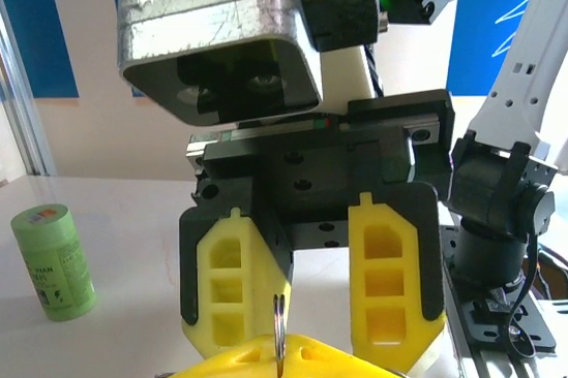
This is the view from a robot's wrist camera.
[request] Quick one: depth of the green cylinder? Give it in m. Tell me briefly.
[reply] The camera is separated from the green cylinder by 0.36m.
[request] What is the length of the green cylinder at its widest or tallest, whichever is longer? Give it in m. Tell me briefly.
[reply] Taking its longest dimension, the green cylinder measures about 0.11m.
